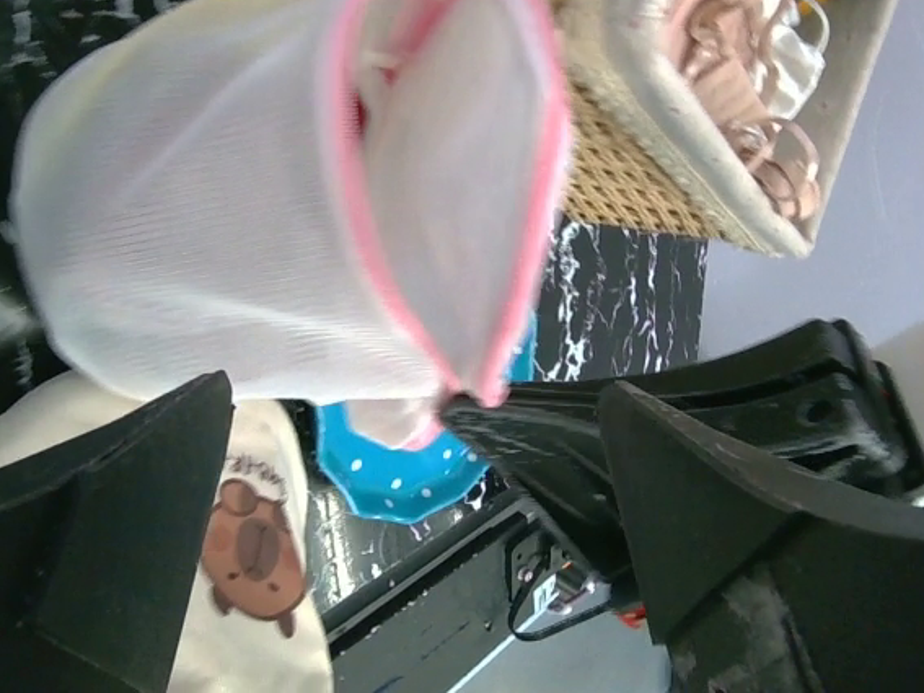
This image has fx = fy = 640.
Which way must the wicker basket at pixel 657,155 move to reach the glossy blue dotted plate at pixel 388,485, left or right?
Left
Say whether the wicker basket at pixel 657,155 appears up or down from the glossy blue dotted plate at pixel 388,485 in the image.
Up
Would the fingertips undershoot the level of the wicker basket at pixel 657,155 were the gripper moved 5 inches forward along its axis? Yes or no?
Yes
